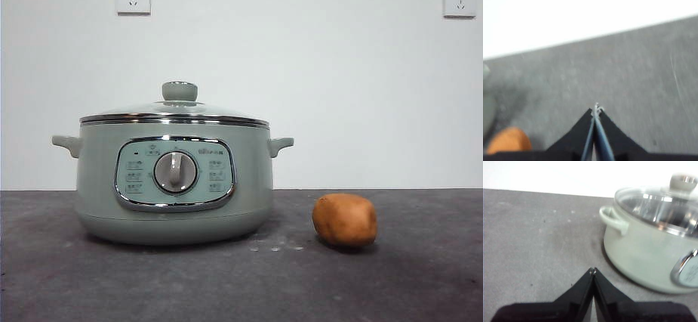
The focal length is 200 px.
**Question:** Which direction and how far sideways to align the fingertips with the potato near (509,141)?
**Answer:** Roughly 124 mm left for the potato near (509,141).

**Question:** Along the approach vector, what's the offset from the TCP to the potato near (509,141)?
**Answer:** 125 mm in the pointing direction.

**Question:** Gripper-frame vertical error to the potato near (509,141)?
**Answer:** About 126 mm down.

